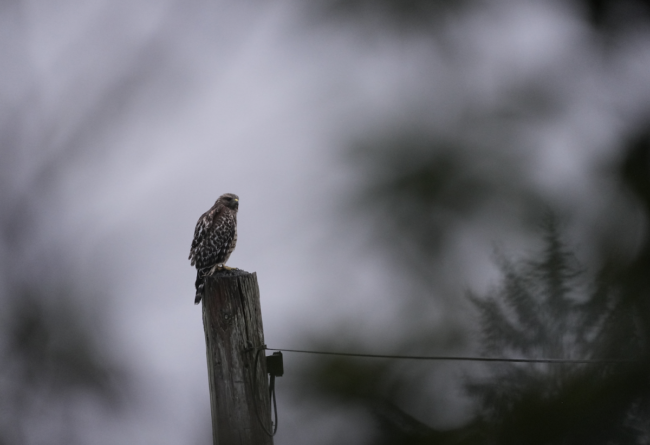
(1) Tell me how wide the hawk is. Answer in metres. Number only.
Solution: 0.15
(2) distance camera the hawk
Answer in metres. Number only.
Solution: 2.74
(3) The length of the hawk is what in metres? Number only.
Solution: 0.43
